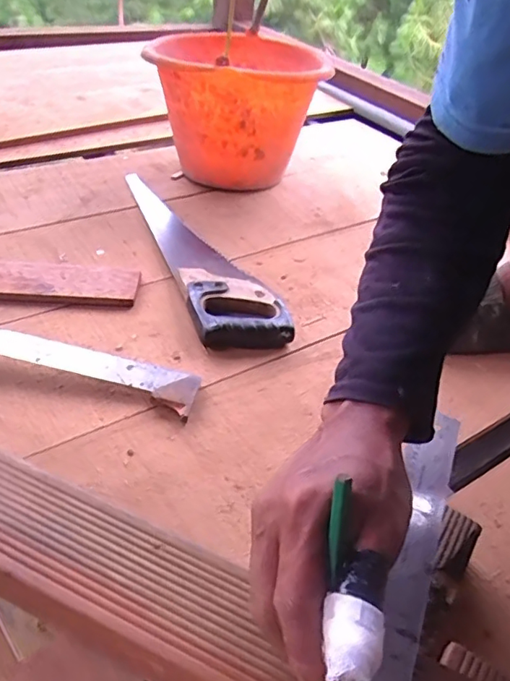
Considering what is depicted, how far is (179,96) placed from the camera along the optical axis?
84.6 centimetres

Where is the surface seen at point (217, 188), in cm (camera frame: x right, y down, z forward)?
(-6.5, -26.6, 93.2)

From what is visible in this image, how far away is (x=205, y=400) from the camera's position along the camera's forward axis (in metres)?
0.555

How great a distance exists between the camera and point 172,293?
688mm

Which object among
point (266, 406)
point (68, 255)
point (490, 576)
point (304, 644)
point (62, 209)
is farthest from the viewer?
point (62, 209)

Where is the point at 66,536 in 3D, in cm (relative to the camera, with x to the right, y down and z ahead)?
(-12.1, 12.5, 34.2)

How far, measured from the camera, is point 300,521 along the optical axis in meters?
0.260

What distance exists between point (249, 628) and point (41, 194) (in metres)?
0.753

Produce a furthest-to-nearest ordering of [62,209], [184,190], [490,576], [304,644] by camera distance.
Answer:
1. [184,190]
2. [62,209]
3. [490,576]
4. [304,644]

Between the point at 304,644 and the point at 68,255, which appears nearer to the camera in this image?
the point at 304,644

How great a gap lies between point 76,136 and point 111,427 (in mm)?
721

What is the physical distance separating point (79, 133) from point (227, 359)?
0.672m

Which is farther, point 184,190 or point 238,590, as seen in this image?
point 184,190

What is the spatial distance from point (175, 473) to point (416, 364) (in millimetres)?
253

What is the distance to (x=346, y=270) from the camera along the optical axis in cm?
76.2

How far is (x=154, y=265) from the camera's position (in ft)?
2.401

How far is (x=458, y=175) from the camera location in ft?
1.183

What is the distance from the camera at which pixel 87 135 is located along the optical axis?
3.396ft

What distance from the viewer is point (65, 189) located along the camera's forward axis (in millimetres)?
873

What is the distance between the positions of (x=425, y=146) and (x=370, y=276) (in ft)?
0.324

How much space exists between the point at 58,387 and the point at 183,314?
0.570 ft

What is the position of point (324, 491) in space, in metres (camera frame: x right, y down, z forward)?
(0.035, 0.075, 0.267)

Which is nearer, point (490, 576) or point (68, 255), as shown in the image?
point (490, 576)
